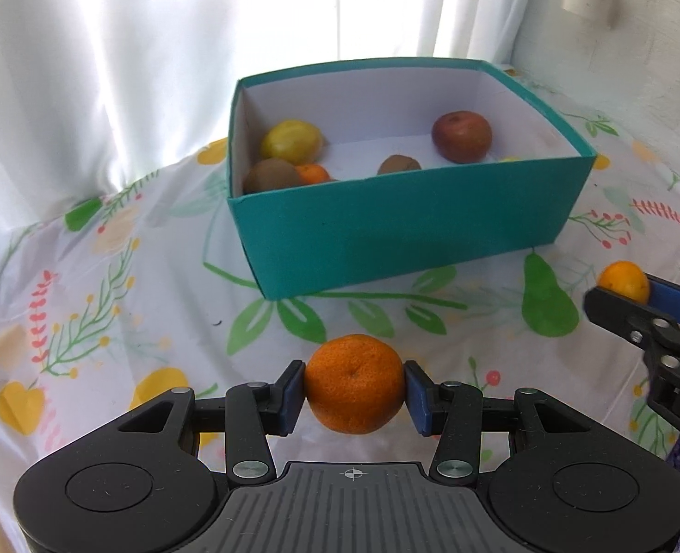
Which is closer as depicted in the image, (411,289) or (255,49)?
(411,289)

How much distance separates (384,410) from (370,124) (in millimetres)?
344

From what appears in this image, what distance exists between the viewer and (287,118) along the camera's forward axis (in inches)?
13.73

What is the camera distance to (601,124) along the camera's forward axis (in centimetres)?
44.1

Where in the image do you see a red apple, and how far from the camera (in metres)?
(462, 135), 0.329 metres

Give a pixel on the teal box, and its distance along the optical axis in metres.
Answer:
(398, 220), 0.223 metres

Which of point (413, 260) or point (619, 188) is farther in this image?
point (619, 188)

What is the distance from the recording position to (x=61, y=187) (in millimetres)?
309

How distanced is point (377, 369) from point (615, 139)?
2.006ft

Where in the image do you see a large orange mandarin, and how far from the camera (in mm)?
(354, 383), 121 mm

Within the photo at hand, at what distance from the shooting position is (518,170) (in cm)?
20.4

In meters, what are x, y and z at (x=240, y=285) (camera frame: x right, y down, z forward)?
(-0.083, 0.007, 0.282)

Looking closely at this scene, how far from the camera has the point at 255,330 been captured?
0.257 meters

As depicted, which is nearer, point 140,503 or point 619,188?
point 140,503

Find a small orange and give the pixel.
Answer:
[312,174]

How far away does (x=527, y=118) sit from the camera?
290 mm

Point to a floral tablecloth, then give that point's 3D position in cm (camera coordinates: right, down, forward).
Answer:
[97,276], at (-25.3, -0.2, 29.6)

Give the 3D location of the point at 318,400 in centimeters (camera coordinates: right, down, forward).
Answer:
(-0.8, 4.7, 12.5)

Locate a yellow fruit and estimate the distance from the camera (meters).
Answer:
(292, 140), 0.326 meters

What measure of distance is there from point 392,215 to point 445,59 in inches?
9.73

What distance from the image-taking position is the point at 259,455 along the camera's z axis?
65mm

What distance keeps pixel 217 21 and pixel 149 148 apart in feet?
0.575

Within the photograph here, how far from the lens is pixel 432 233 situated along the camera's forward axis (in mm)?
241
